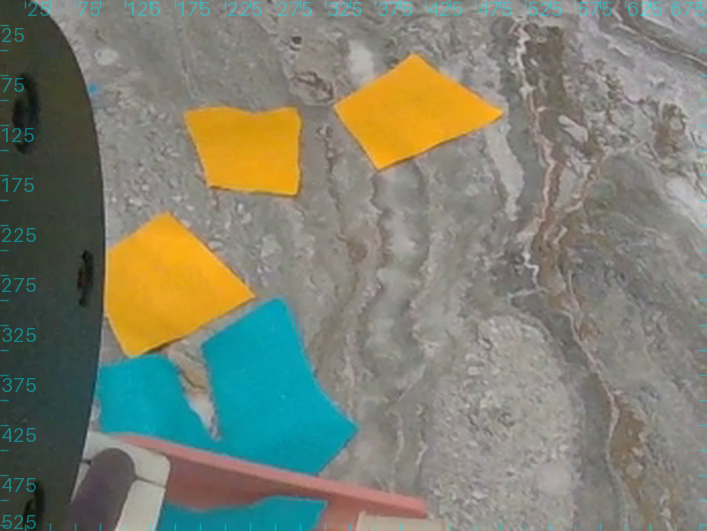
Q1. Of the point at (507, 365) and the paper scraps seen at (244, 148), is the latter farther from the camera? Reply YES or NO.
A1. YES

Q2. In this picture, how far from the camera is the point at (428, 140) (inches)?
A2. 13.4

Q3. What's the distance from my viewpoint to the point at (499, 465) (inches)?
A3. 10.5

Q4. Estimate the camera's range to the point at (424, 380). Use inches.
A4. 11.1

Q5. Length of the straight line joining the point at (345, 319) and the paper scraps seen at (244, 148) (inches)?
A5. 3.6

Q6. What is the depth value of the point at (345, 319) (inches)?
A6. 11.6

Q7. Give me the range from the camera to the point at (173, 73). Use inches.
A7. 14.1

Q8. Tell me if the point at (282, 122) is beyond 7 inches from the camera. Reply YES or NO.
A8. YES

